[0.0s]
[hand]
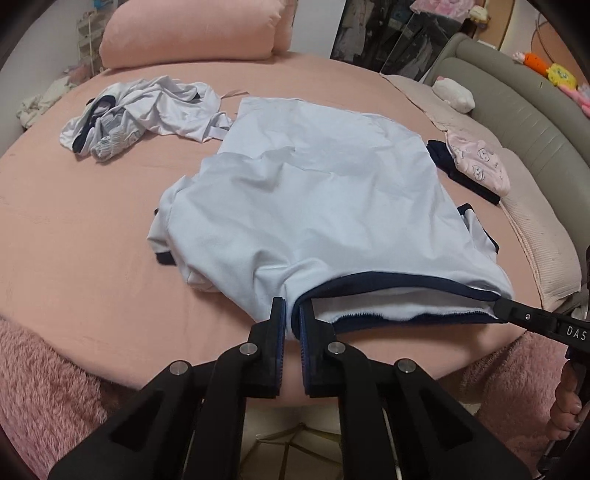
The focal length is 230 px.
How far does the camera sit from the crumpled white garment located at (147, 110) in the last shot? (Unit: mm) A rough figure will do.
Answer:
269
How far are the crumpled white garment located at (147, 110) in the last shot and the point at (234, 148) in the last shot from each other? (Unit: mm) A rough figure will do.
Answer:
183
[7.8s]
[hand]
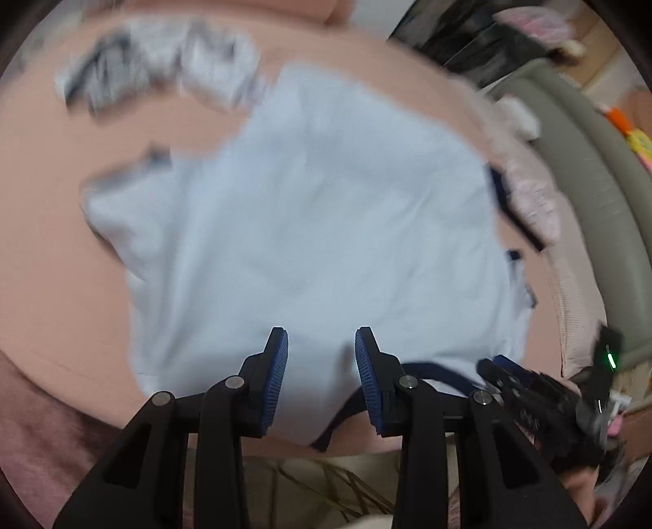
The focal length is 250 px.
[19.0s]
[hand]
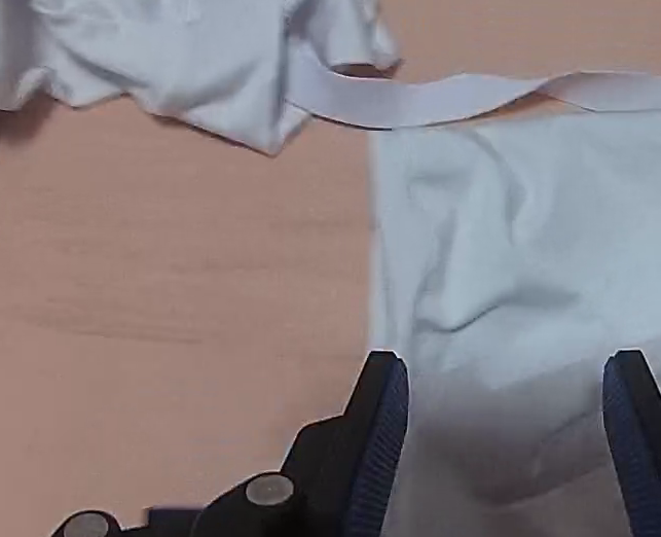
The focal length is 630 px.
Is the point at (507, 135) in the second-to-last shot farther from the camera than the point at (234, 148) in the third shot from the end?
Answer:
Yep.
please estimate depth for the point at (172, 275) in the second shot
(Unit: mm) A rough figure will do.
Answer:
143
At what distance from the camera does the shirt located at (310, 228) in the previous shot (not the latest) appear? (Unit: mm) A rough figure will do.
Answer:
200
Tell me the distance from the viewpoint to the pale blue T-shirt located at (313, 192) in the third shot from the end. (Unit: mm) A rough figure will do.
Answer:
223
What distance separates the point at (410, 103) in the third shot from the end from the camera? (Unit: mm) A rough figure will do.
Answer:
726
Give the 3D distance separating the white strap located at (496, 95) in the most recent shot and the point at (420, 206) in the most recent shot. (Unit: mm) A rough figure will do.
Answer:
56
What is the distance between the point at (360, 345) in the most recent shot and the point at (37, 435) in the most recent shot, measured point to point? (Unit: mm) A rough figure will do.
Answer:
119
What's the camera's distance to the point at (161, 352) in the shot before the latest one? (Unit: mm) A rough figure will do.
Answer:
128
